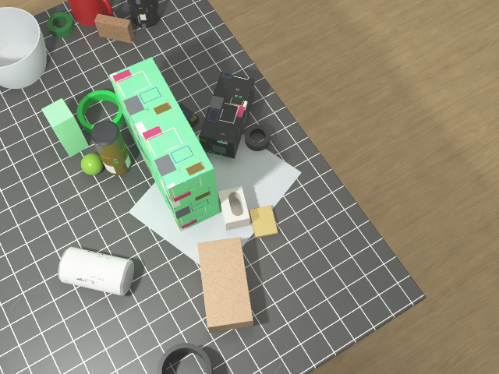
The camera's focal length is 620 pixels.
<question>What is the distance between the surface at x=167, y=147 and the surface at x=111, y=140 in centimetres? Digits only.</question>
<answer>14</answer>
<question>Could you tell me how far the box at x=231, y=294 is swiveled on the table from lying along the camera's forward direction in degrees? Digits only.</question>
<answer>8</answer>
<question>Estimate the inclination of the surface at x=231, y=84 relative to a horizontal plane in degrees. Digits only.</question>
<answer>0</answer>
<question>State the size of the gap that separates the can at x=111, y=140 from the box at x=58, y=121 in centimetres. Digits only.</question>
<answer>5</answer>
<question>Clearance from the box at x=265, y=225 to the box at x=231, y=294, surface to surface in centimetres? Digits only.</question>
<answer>3</answer>
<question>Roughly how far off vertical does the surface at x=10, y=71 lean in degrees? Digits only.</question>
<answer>3</answer>
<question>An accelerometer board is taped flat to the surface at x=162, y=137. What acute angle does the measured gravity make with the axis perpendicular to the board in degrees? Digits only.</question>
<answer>0</answer>
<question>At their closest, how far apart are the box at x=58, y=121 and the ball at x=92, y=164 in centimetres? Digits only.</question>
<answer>3</answer>
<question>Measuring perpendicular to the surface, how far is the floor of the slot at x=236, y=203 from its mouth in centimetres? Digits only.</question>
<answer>4</answer>
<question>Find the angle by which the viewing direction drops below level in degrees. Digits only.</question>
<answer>66</answer>
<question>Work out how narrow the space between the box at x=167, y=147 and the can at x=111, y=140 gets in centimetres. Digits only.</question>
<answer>2</answer>
